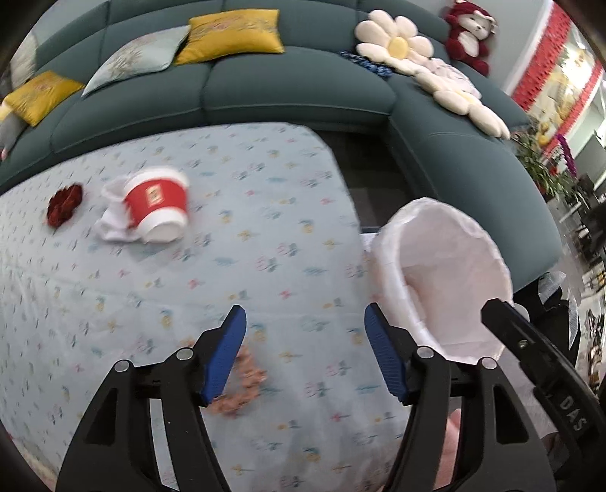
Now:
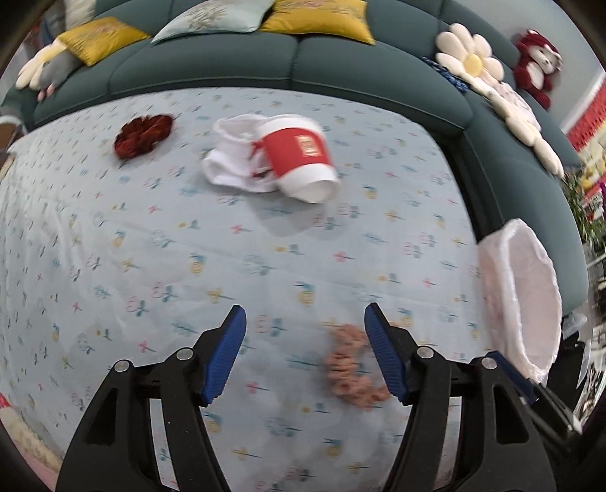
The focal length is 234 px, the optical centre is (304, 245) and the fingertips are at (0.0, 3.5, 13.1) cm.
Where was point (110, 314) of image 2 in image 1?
[58, 348]
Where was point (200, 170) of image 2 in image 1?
[100, 229]
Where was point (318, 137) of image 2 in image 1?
[170, 181]
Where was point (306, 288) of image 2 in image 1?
[166, 314]
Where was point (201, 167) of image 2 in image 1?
[97, 228]
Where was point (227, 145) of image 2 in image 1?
[112, 205]
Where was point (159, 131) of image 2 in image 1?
[73, 200]
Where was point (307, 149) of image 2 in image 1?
[153, 198]
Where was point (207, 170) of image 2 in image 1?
[100, 230]
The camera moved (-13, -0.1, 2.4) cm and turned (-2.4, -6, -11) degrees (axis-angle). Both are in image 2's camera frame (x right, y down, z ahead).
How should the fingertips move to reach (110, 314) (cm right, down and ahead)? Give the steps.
Same point in image 1: (58, 348)
Lens distortion: too large to triangulate
Depth by eye ≈ 15.1 cm
Right of the camera ≈ -17.7 cm
Down from the camera ≈ 6.3 cm
From the fingertips = (right, down, depth) - fingertips = (-17.7, 6.3, 15.1) - (0.0, 3.5, 13.1) = (-17.7, 2.8, 2.0) cm
Between the fingers? no
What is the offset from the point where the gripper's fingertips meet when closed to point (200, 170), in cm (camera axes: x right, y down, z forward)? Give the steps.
Same point in image 1: (100, 229)
Lens distortion: too large to triangulate
Depth by eye ≈ 23.1 cm
Right of the camera ≈ -11.4 cm
Down from the camera ≈ -8.3 cm
From the fingertips = (right, down, depth) - fingertips = (-11.4, -8.3, 23.1) - (0.0, 3.5, 13.1) = (-11.4, -11.8, 10.0) cm
Between the fingers? no
